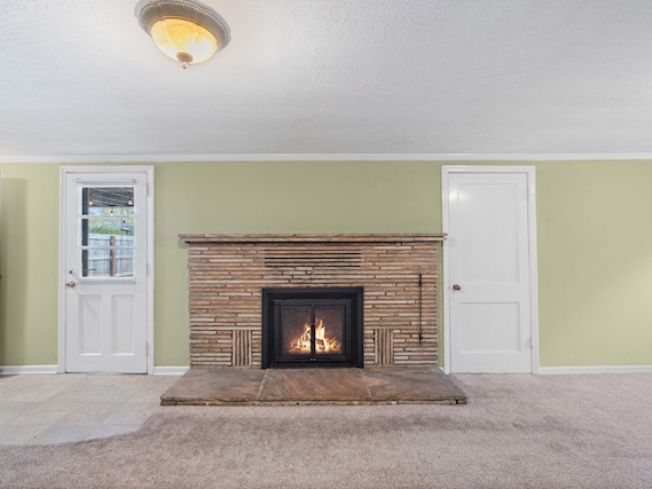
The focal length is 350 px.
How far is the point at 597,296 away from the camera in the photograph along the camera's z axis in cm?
373

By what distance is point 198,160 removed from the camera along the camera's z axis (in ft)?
11.9

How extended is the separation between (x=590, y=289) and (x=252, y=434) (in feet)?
11.9

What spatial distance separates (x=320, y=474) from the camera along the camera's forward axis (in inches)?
78.3

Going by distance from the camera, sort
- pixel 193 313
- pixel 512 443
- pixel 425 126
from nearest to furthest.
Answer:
pixel 512 443 < pixel 425 126 < pixel 193 313

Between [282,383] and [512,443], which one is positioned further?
[282,383]

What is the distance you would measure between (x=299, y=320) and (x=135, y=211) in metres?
2.06

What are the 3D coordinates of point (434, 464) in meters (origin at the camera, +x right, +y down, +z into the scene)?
(0.64, 1.31, 2.10)

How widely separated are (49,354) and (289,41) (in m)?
3.89

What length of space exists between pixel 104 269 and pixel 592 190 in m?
5.18

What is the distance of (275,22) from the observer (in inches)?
60.0

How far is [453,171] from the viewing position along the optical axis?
3.71 m

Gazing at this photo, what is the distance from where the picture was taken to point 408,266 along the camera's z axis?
3623 millimetres

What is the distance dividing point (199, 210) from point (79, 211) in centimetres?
126

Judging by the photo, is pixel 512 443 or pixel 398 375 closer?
pixel 512 443

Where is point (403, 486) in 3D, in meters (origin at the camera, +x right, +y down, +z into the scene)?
(0.42, 1.31, 1.90)

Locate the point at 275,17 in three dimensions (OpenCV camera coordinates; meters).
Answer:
(-0.22, -0.98, 1.50)

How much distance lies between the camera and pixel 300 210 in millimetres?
3676

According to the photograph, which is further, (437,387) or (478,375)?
(478,375)

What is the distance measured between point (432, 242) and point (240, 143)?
2.15 metres

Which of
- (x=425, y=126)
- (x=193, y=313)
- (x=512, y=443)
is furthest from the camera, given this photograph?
(x=193, y=313)

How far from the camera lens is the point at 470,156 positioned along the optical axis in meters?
3.70

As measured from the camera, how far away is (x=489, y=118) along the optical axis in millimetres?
2705
